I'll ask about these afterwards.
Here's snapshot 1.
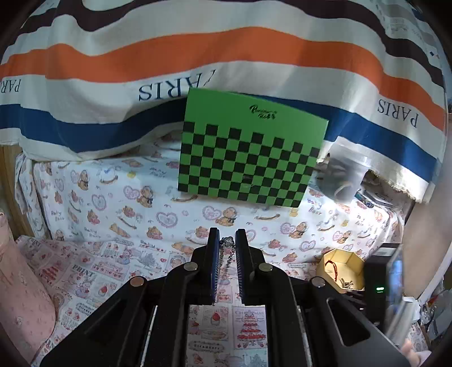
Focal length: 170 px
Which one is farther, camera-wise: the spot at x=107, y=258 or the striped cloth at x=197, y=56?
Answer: spot at x=107, y=258
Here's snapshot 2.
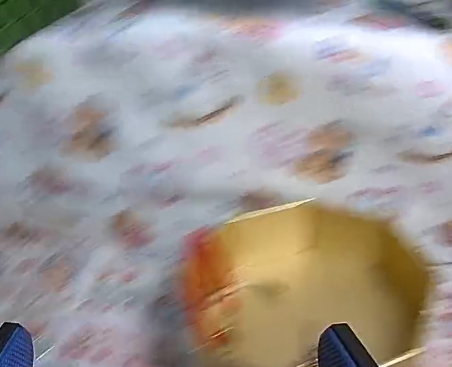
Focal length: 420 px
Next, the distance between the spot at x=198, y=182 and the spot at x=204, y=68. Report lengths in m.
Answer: 0.068
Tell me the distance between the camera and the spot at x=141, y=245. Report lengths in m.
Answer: 0.268
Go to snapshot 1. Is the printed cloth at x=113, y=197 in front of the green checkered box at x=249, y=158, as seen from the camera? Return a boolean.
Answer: False
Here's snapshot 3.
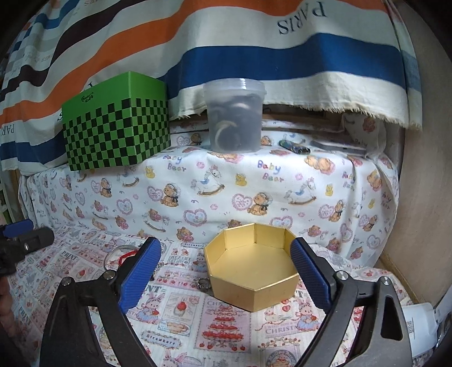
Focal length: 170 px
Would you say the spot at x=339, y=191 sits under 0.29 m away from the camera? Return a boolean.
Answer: True
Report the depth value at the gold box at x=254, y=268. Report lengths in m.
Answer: 0.215
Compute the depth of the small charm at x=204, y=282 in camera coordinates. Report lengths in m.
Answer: 0.200
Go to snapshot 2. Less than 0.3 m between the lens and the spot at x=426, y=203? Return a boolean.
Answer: True
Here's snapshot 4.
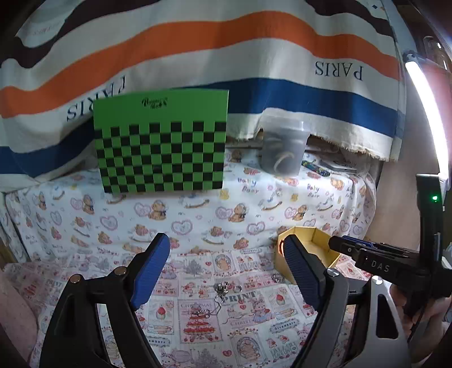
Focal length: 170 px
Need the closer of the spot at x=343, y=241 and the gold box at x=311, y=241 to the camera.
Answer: spot at x=343, y=241
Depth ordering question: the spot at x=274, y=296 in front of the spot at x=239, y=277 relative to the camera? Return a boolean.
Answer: True
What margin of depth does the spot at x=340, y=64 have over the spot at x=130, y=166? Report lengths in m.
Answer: 0.032
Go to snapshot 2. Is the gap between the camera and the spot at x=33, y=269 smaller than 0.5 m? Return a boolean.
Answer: True
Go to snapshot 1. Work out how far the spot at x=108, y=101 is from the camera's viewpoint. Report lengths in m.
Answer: 0.179
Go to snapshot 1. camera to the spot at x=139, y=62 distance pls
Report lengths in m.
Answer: 0.182
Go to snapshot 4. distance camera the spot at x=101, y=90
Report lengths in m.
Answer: 0.195
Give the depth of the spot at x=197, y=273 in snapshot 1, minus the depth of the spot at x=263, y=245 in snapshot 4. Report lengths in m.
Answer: -0.266
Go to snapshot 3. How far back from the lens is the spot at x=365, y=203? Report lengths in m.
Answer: 0.222
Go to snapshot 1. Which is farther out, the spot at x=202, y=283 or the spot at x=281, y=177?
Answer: spot at x=281, y=177
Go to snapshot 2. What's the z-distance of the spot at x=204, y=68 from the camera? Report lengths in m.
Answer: 0.205
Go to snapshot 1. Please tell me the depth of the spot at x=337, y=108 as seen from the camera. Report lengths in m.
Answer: 0.229
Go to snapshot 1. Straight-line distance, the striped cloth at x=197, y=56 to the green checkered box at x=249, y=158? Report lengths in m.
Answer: 0.171
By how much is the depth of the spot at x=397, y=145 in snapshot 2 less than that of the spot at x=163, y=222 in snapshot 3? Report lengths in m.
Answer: 0.057
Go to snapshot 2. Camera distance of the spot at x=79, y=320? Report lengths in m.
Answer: 0.213
